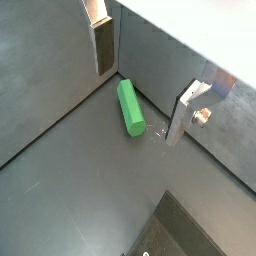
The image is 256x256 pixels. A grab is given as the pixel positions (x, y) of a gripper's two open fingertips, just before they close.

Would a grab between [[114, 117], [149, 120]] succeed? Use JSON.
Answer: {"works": true}

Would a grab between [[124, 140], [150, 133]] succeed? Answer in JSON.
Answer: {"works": false, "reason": "slips"}

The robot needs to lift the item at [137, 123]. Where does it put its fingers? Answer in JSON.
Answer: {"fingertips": [[117, 114], [141, 107]]}

